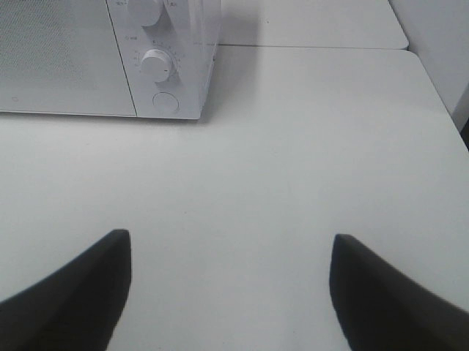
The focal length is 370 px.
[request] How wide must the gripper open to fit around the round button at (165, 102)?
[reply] 35 mm
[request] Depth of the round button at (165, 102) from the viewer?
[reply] 506 mm
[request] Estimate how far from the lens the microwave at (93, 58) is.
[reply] 467 mm
